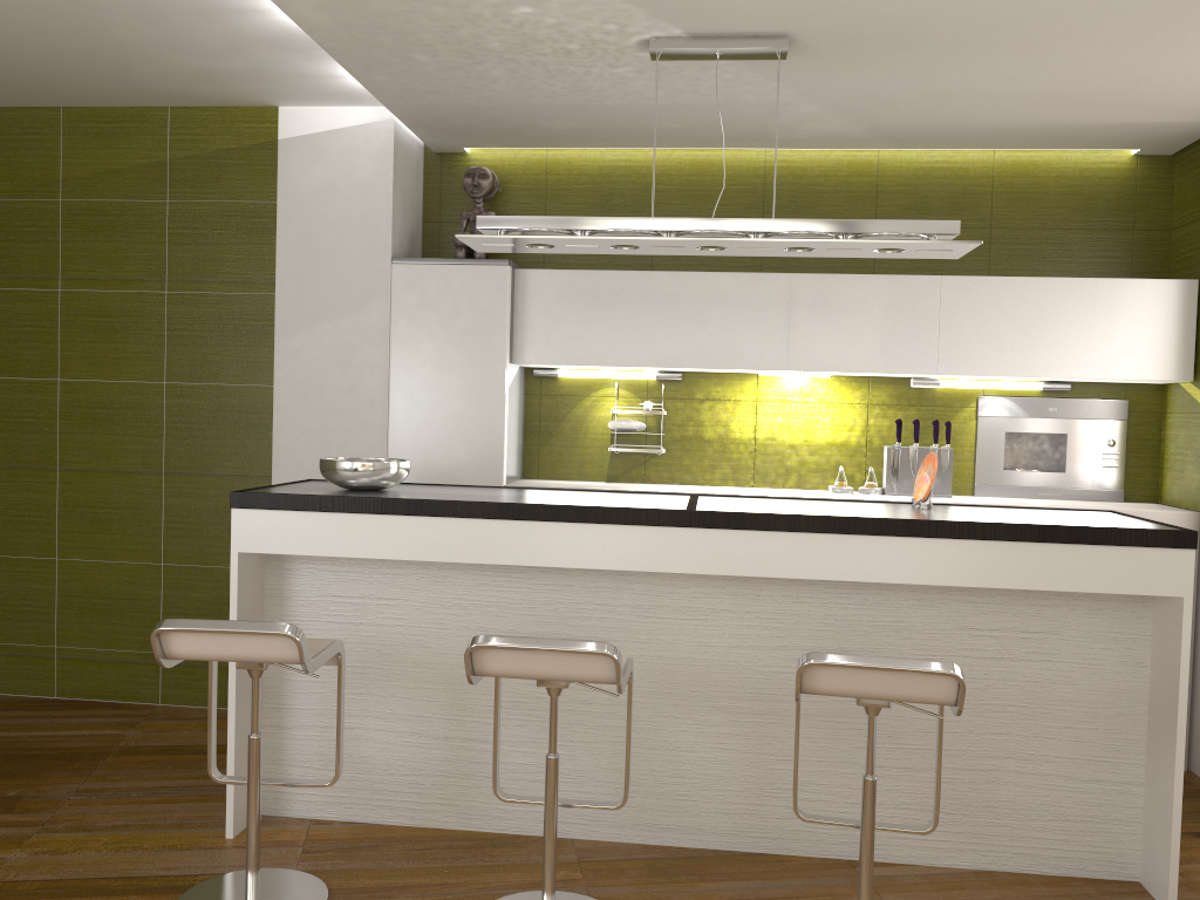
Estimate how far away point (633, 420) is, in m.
4.900
